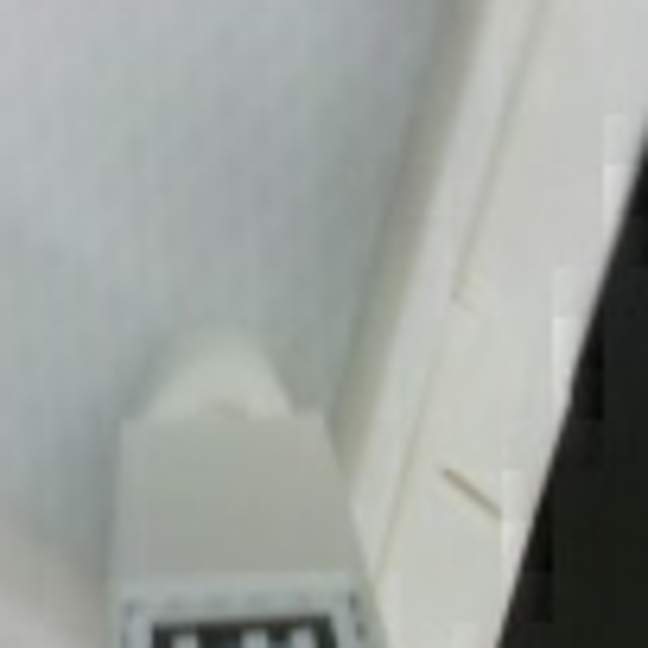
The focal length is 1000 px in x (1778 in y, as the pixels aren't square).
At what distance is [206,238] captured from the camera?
0.604 feet

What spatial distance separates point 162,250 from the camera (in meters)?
0.183

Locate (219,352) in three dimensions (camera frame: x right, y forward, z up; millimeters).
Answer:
(-18, 176, -3)

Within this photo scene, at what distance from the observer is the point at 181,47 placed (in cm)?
18.0

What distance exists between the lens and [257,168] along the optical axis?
0.605ft

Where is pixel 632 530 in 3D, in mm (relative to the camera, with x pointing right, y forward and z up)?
(59, 204, -23)

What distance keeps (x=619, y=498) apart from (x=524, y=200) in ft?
0.172

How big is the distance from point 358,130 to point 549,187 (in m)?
0.036

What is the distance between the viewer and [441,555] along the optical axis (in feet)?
0.560

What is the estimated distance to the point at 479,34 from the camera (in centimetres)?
16.5

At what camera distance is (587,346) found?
0.652 ft

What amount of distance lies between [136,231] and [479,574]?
69 millimetres

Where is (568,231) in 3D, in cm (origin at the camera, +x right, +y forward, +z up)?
(3.9, 16.9, 0.8)

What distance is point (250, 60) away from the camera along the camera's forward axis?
0.183 m

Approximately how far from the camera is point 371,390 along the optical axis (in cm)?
17.1

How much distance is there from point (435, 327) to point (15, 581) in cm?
7.4
